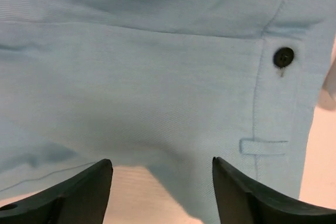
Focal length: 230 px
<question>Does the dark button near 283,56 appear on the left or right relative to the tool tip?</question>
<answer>right</answer>
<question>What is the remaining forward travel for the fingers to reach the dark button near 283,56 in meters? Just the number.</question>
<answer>0.115</answer>
